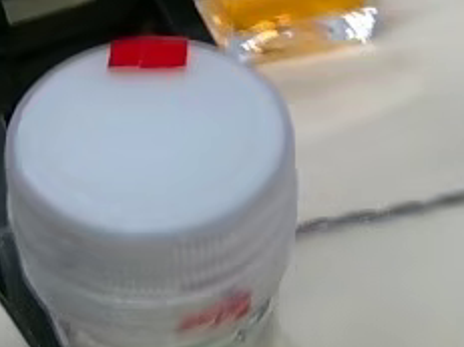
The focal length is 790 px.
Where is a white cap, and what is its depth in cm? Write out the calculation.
Location: (151, 177)
Endpoints: (8, 196), (295, 181)
Apparent span = √((295 - 8)² + (196 - 181)²) = 287 px
Physical span ≈ 3.6 cm
Distance from the camera = focal length × physical span / apparent span = 790 × 3.6 / 287 = 9.9 cm
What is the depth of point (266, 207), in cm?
9.4
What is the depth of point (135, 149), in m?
0.098
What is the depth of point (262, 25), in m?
0.390
